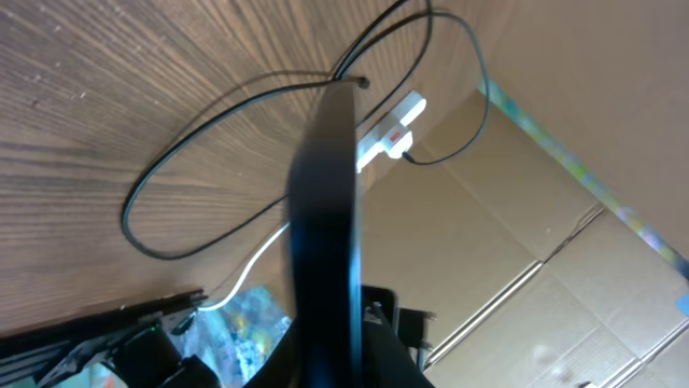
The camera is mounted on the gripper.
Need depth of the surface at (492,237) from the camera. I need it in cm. about 90.8cm
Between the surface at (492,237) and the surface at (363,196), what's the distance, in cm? about 35.7cm
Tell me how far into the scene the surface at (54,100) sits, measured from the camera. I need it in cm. about 17.4cm
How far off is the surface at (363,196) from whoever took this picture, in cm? about 98.2cm
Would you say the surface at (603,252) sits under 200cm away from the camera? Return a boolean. true
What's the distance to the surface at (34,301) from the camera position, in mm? about 288mm
